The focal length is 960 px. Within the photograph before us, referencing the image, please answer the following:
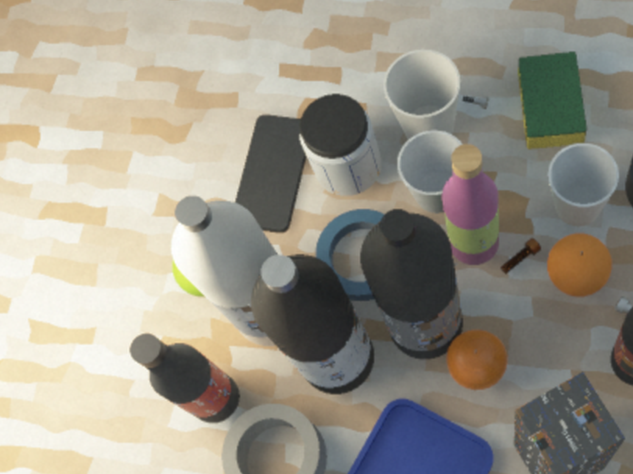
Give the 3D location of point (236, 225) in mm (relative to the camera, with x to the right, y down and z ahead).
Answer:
(-75, -11, 923)

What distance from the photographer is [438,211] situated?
1.162 m

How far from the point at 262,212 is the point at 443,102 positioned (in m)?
0.264

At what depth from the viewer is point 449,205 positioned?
1.011m

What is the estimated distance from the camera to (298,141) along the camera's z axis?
4.046 ft

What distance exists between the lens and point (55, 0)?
139.2 cm

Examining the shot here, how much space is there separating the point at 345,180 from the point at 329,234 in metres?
0.068

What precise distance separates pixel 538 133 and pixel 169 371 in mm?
518

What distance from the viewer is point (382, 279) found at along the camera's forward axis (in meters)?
0.890

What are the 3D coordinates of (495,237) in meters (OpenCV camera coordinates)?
(0.204, 0.001, 1.090)

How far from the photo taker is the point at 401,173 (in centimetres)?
110.7

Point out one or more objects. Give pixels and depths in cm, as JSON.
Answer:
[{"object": "box", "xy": [565, 435], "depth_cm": 84.8}, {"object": "phone", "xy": [273, 172], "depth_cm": 122.4}, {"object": "cup", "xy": [427, 167], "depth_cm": 117.8}, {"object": "bottle", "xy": [186, 378], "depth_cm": 98.6}]

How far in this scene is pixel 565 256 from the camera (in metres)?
1.056

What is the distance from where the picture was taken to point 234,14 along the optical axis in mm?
1330
